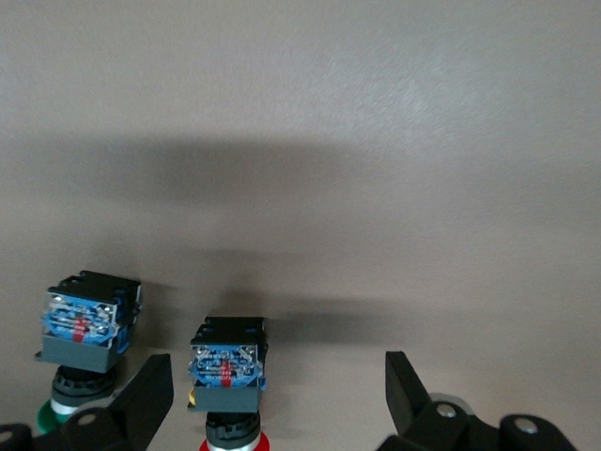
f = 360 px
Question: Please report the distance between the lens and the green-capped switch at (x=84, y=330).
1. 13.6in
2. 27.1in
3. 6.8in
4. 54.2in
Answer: 3

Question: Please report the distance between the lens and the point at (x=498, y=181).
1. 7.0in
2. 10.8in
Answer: 1

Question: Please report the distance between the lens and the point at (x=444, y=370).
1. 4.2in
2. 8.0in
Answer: 2

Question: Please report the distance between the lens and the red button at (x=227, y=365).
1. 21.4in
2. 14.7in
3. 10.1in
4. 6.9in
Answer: 4

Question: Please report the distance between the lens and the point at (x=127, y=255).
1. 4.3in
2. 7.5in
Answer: 2

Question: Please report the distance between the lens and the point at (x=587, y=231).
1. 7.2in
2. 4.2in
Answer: 1

